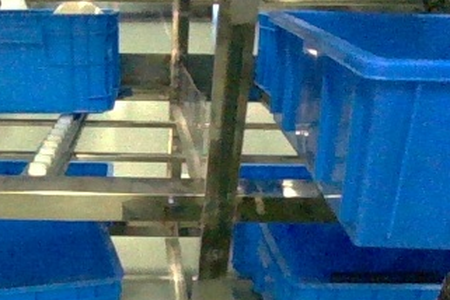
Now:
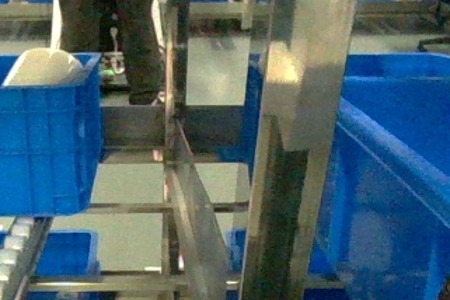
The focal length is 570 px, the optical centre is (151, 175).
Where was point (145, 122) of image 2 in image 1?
[154, 67]
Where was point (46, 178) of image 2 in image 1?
[84, 84]
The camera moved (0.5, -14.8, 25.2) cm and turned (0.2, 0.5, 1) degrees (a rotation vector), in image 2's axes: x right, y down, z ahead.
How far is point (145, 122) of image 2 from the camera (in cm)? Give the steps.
In image 1: (154, 67)
Lens distortion: small
Without the rotation = (154, 67) rotated by (-0.2, -0.5, -1) degrees = (147, 69)
Shift in y = 69 - 122 = -53 px
Pixels from centre = 69 - 175 = -106 px
Depth = (focal length * move down - pixels from centre * move ahead) / shift = (570 * (-14.8) - (-106) * 25.2) / (-53) = (-8436 - (-2671.2)) / (-53) = -5764.8 / (-53) = 108.8 cm
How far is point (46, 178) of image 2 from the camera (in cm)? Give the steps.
In image 1: (84, 84)
Lens distortion: small
Without the rotation = (84, 84) rotated by (-0.2, -0.5, -1) degrees = (77, 87)
Shift in y = 87 - 178 = -91 px
Pixels from centre = 87 - 175 = -88 px
Depth = (focal length * move down - pixels from centre * move ahead) / shift = (570 * (-14.8) - (-88) * 25.2) / (-91) = (-8436 - (-2217.6)) / (-91) = -6218.4 / (-91) = 68.3 cm
